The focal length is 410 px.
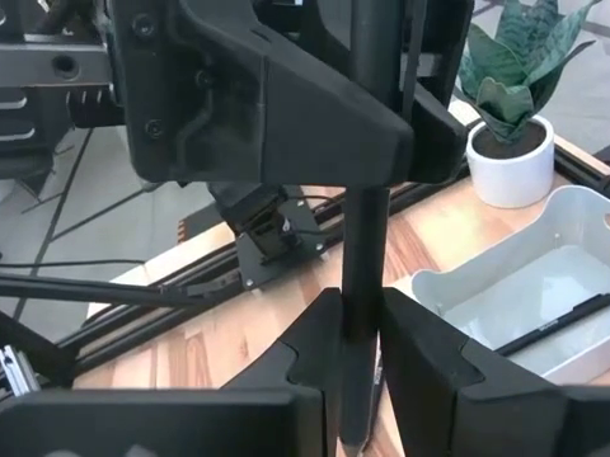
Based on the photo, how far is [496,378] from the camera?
0.059 metres

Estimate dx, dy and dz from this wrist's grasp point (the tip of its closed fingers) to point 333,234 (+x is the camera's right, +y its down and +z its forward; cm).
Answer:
(2.6, -1.1, 46.6)

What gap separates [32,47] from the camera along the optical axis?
0.333 ft

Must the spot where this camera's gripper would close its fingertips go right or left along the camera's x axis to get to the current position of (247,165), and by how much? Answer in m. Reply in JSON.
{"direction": "left", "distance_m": 0.028}

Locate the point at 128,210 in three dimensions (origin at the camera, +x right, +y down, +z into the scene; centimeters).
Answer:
(-117.6, -12.3, 280.6)

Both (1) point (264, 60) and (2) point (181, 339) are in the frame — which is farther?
(2) point (181, 339)

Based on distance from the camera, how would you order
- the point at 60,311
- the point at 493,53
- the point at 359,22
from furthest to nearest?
1. the point at 60,311
2. the point at 493,53
3. the point at 359,22

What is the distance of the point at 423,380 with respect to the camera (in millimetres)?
71

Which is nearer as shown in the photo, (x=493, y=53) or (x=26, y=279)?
(x=493, y=53)

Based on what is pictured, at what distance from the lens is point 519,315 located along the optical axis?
0.398m

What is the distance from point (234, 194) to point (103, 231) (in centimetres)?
255.7

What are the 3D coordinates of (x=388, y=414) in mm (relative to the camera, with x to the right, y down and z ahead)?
(80, 178, 389)

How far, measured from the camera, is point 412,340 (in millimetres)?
76

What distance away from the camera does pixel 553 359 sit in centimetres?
36.0

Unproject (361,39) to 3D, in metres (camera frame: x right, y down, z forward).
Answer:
(0.011, -0.036, 0.077)

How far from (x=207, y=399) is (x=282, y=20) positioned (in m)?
0.120

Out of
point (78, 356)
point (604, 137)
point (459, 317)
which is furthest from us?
point (604, 137)

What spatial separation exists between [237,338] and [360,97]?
496mm

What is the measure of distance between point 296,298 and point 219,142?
1.466 ft

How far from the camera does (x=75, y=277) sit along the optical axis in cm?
245.6

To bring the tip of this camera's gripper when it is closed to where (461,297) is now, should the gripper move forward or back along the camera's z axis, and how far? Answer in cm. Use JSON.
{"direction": "forward", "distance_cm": 31.9}

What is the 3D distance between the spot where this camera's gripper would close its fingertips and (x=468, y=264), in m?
0.332

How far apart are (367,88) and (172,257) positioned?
0.682 metres

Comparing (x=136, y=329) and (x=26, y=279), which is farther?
(x=136, y=329)

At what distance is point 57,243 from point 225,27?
10.712ft

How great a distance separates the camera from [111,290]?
1.758ft

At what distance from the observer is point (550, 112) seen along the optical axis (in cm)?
184.4
